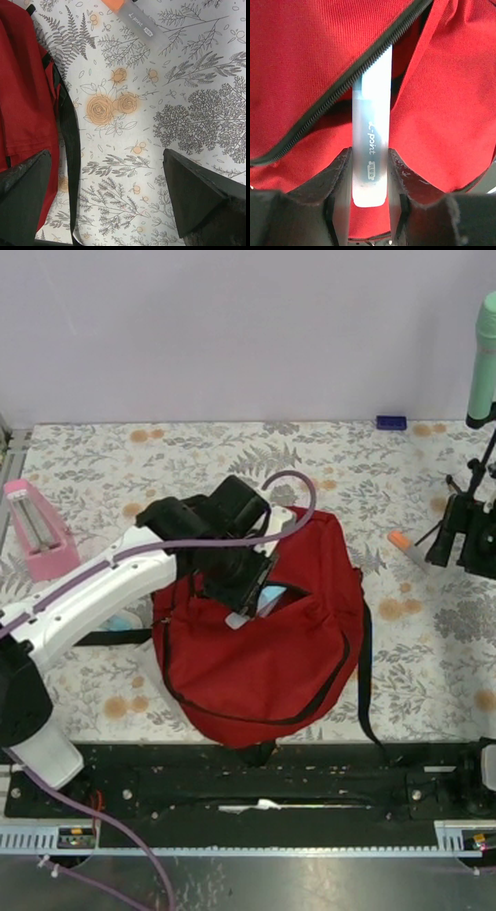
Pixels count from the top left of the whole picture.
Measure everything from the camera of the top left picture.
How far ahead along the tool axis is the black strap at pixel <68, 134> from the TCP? 12.2 cm
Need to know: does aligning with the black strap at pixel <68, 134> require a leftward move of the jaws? yes
